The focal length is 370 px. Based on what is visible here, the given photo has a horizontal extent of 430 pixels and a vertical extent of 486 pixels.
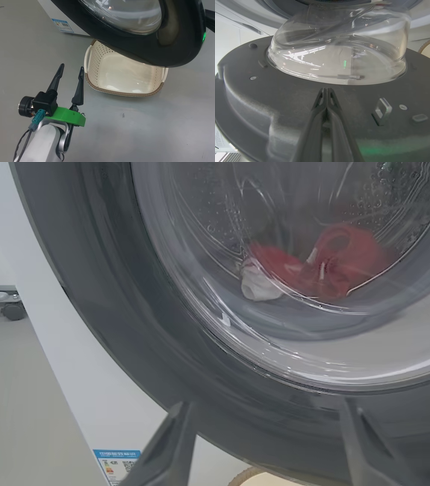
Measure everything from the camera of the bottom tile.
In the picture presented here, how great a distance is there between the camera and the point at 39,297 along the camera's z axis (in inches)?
15.36

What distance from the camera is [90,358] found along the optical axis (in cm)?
42.6

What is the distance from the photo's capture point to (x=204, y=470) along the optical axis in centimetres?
44.1

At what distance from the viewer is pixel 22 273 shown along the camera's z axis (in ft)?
1.24

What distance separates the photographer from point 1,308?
998 millimetres
